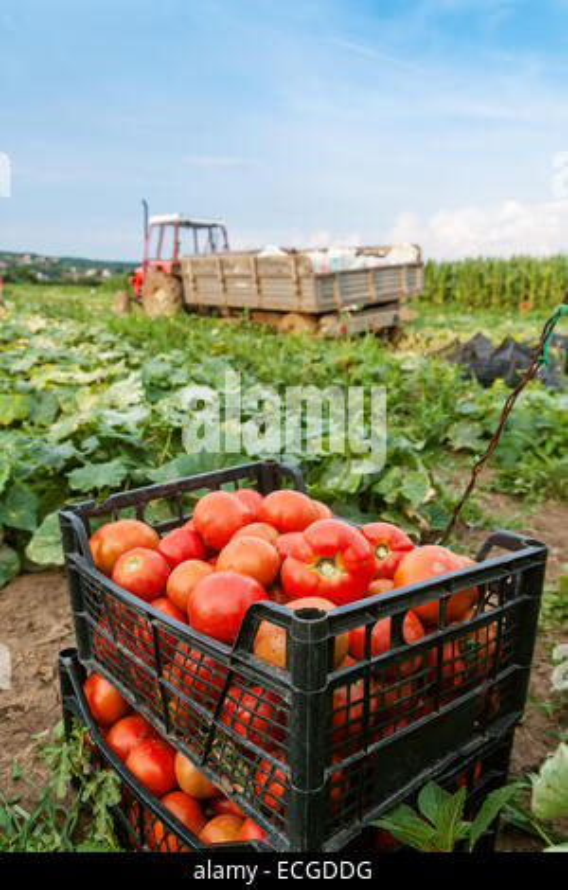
1. Determine whether the leafy green plant seen at 443,818 is positioned at a distance of less than 2000mm from the camera.
yes
2. Estimate how far from the lens the ripe tomato seen at 330,563 is. Give it in millimeters.
about 1096mm
3. If you stretched a string from the ripe tomato seen at 330,563 straight to the pile of tomatoes seen at 296,580, how long would it be? Give it in millimeters.
about 47mm
